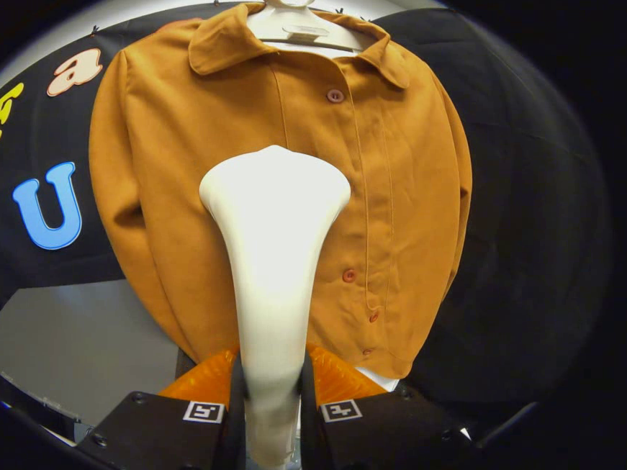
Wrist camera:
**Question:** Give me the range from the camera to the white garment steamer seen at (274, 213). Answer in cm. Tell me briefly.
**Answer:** That's 12.6 cm.

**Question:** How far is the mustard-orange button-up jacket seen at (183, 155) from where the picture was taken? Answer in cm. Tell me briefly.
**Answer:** Estimated at 15.4 cm.

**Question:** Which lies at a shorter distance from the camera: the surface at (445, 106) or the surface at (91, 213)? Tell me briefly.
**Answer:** Closer: the surface at (445, 106)

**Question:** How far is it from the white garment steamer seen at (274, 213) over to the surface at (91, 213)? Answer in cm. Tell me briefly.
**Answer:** Roughly 73.5 cm.

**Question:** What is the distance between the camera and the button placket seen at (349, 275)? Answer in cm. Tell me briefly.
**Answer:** 24.3 cm or so.

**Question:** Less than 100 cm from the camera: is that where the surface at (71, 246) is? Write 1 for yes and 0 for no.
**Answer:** 1

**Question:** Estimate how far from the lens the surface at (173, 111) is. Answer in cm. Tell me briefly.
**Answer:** 13.7 cm, roughly.

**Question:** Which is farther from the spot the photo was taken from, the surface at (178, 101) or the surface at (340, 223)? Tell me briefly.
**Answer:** That's the surface at (340, 223).

